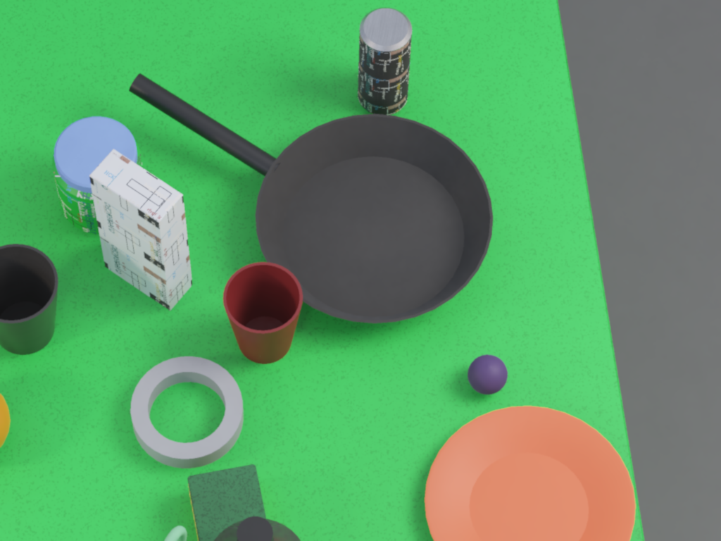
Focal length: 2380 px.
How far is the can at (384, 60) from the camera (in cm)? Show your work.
True size ≈ 5.2 cm
Edge pixels: (358, 60), (409, 61)
Size in pixels = √((409 - 358)² + (61 - 60)²) = 51 px
Distance = focal length × true size / size in pixels = 2380 × 5.2 / 51 = 242.7 cm
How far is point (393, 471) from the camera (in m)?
2.316
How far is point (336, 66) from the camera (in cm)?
252.8
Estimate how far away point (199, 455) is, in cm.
229.5
